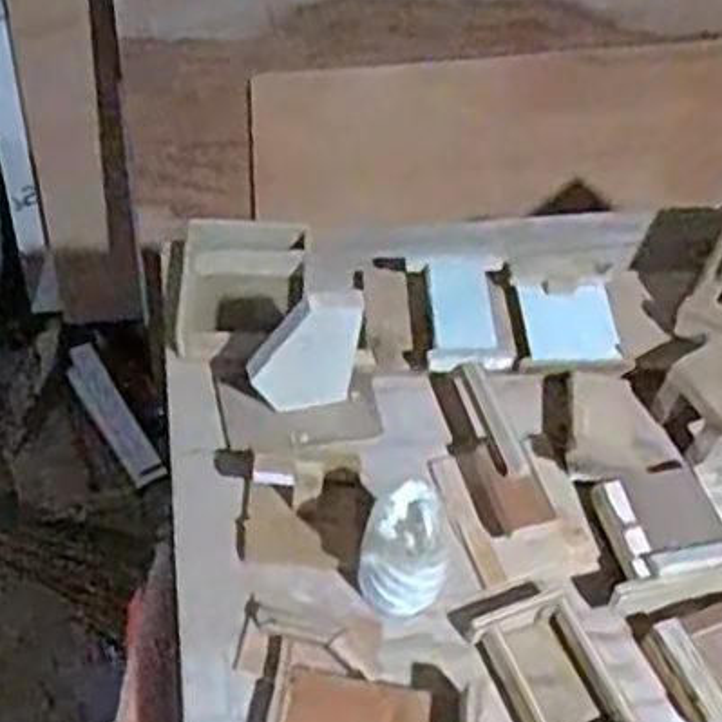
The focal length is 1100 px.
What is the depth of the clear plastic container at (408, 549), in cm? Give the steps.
Edge pixels: (414, 478), (398, 619)
Actual size ~ 10.2 cm
Size in pixels = sqrt((414 - 398)**2 + (619 - 478)**2) = 142 px
Depth = focal length * actual size / size in pixels = 1100 * 10.2 / 142 = 79.0 cm
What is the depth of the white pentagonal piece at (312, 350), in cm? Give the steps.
Edge pixels: (305, 295), (304, 410)
Actual size ~ 9.2 cm
Size in pixels = sqrt((305 - 304)**2 + (410 - 295)**2) = 115 px
Depth = focal length * actual size / size in pixels = 1100 * 9.2 / 115 = 88.0 cm
